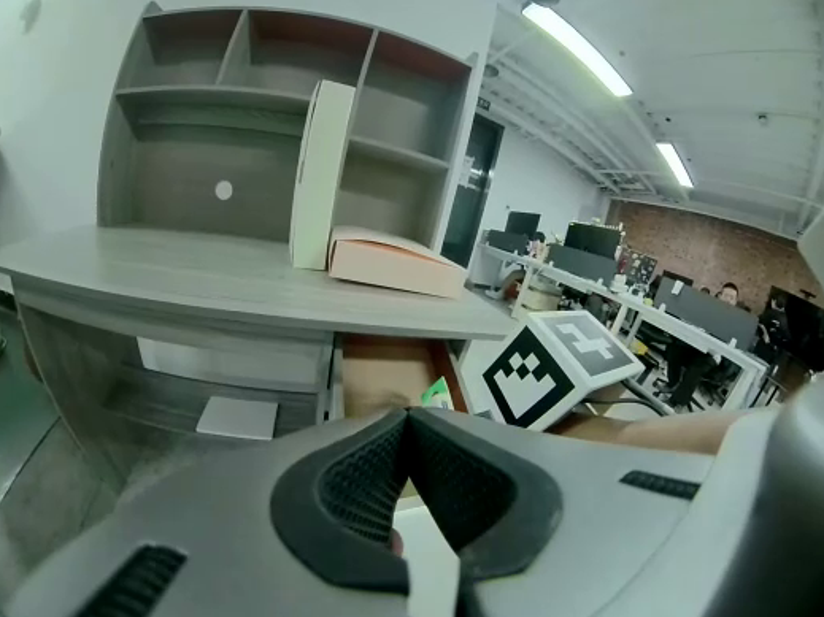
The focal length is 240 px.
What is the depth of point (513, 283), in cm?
341.0
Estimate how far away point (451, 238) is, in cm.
364.4
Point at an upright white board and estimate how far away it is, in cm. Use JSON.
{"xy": [321, 175], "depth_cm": 36.8}
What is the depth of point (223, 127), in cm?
45.6
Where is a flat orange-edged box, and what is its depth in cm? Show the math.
Position in the image: (392, 262)
Edges: (328, 250), (466, 274)
Size in pixels = √((466 − 328)² + (274 − 250)²) = 140 px
True size ≈ 24.6 cm
Depth = focal length × true size / size in pixels = 240 × 24.6 / 140 = 42.2 cm
